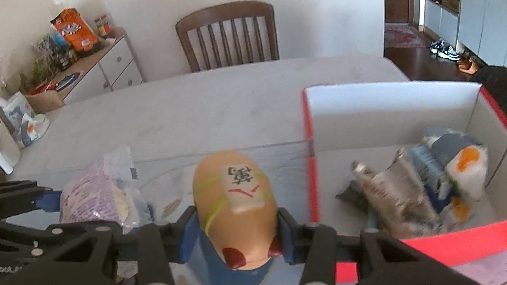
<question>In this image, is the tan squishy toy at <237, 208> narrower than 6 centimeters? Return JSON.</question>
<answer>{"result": true}</answer>
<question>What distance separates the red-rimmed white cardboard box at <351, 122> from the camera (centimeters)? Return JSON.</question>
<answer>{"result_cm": 34.7}</answer>
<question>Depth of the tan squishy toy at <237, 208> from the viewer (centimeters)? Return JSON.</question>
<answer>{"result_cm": 11.8}</answer>
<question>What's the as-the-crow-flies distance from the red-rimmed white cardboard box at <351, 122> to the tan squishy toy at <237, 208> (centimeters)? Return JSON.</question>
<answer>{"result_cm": 28.5}</answer>
